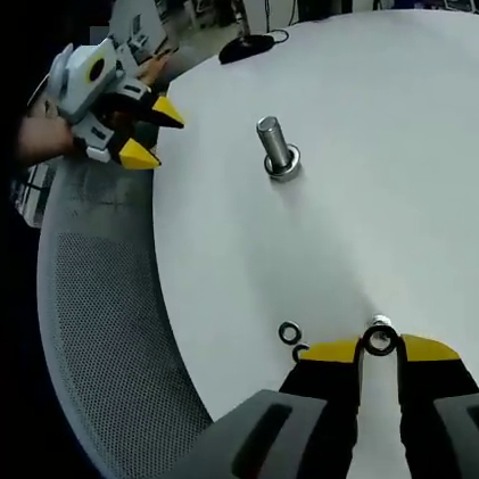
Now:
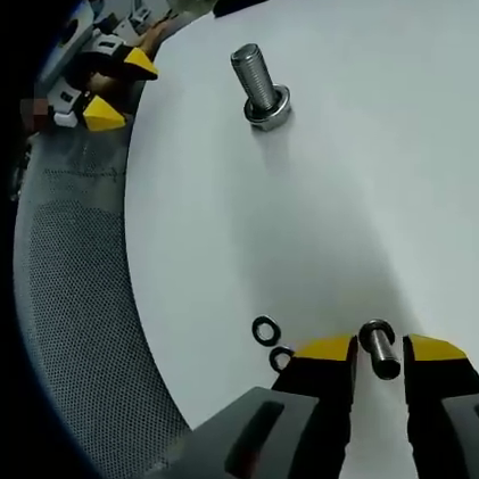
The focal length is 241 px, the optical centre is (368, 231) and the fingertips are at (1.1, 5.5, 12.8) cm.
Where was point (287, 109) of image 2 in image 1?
[298, 166]
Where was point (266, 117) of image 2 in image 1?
[283, 172]
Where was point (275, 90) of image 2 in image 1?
[288, 150]
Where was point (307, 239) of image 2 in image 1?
[319, 266]
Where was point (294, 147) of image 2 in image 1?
[305, 196]
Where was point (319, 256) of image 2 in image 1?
[328, 278]
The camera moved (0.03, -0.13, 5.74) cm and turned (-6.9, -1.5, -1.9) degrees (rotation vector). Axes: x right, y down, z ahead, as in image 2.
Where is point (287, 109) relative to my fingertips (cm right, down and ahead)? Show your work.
Same point in image 1: (298, 166)
Lens distortion: too large to triangulate
Estimated depth ≈ 15.3 cm
Right of the camera ≈ -6.0 cm
Down from the camera ≈ -8.9 cm
Offset = (right, down, depth) − fingertips = (-6.0, -8.9, 15.3) − (1.1, 5.5, 12.8) = (-7.1, -14.4, 2.5) cm
Between the fingers? no
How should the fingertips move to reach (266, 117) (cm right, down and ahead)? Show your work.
Same point in image 1: (283, 172)
Lens distortion: too large to triangulate
Estimated depth ≈ 14.5 cm
Right of the camera ≈ -7.2 cm
Down from the camera ≈ -8.0 cm
Offset = (right, down, depth) − fingertips = (-7.2, -8.0, 14.5) − (1.1, 5.5, 12.8) = (-8.3, -13.5, 1.7) cm
Between the fingers? no
